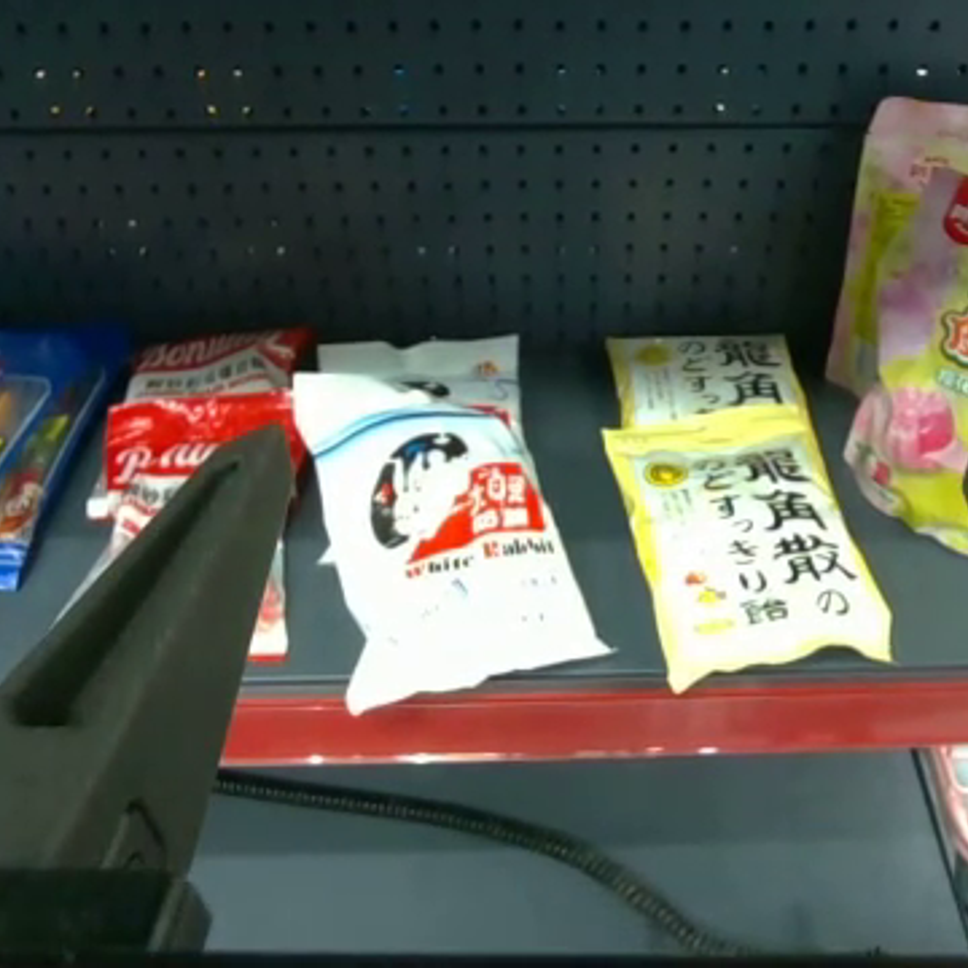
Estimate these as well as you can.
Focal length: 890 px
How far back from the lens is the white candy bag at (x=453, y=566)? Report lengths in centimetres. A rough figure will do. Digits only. 45
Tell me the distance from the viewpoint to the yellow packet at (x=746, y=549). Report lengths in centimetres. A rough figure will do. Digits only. 48
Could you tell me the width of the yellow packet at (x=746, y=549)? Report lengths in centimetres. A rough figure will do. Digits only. 12
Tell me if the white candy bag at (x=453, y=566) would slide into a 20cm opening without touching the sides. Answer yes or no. yes
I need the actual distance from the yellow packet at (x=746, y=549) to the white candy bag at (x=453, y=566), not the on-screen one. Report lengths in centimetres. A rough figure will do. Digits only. 16
